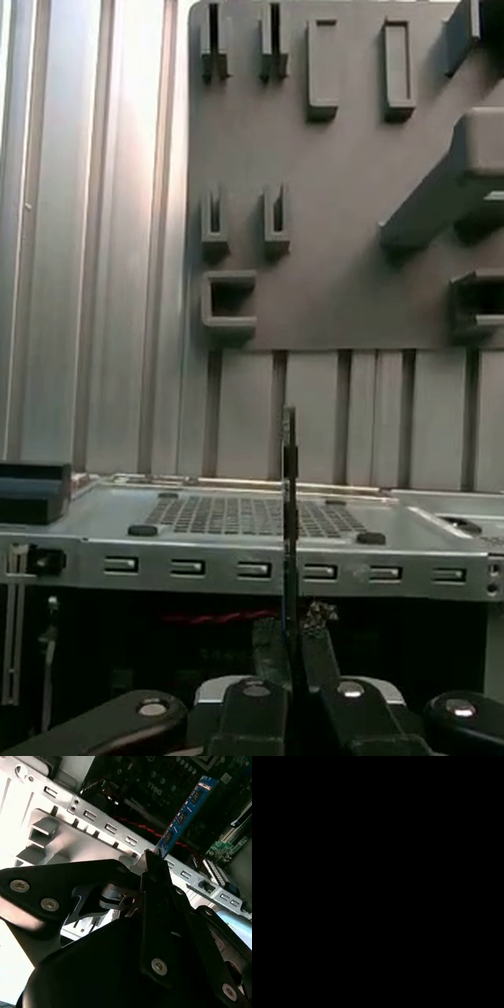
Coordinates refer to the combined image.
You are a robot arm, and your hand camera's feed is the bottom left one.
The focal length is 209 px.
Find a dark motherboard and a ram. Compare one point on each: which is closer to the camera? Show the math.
Dark motherboard: pixel (144, 782), depth ≈ 31.2 cm
Ram: pixel (186, 810), depth ≈ 15.1 cm
Compare the depths: 15.1 < 31.2
Closer to the camera: ram
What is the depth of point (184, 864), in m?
0.212
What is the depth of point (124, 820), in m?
0.199
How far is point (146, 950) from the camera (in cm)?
7.0
